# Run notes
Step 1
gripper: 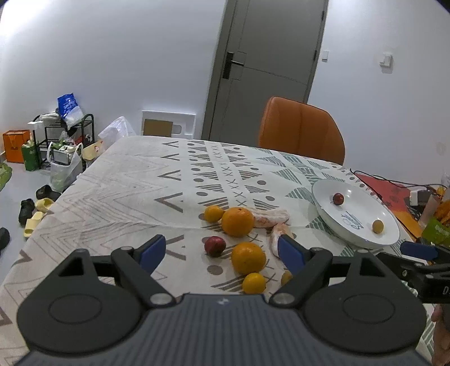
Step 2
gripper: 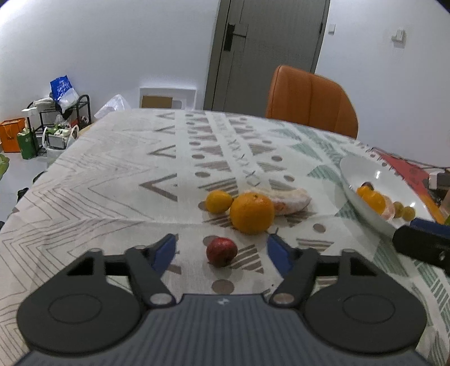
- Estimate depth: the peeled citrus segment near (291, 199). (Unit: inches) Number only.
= 8.9
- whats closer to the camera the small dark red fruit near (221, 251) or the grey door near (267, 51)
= small dark red fruit
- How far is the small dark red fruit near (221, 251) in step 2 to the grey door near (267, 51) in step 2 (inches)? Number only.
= 66.7
